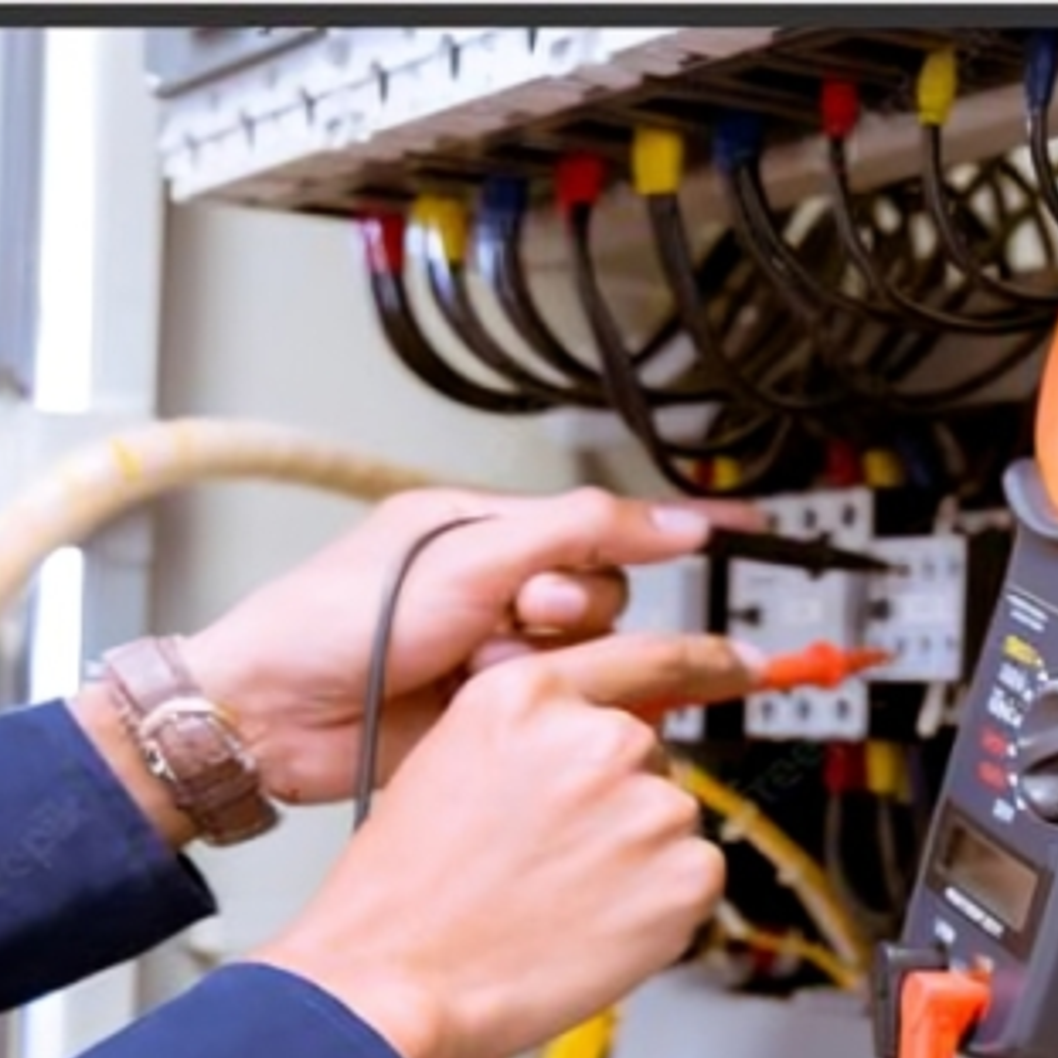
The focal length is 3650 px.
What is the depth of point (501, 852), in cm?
84.0
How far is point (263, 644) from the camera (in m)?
0.981
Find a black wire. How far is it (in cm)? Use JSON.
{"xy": [365, 804], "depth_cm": 95.3}
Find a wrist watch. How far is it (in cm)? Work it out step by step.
Pixel: (188, 743)
Edge pixels: (120, 648), (253, 835)
Size in the image = sqrt((253 - 120)^2 + (835 - 648)^2) = 229 px
True size ≈ 6.1 cm
Distance from the camera = focal length * true size / size in the image = 3650 * 6.1 / 229 = 97.2 cm
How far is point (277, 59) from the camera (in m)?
1.048
